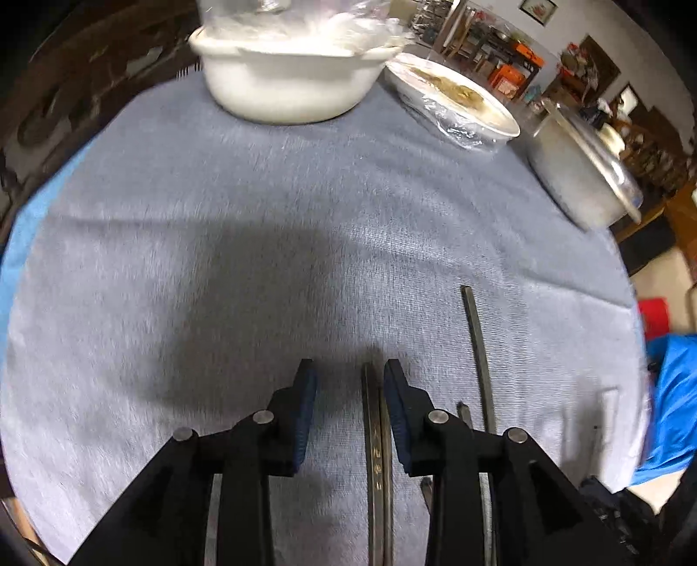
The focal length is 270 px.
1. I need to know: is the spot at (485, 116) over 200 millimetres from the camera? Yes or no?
yes
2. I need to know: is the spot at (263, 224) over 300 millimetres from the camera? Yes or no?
no
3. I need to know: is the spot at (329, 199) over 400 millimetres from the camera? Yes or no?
no
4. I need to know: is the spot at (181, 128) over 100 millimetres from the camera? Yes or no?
yes
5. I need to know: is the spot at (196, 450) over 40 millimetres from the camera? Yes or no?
yes
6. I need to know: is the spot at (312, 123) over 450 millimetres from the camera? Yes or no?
no
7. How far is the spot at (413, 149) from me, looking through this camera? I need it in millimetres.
215
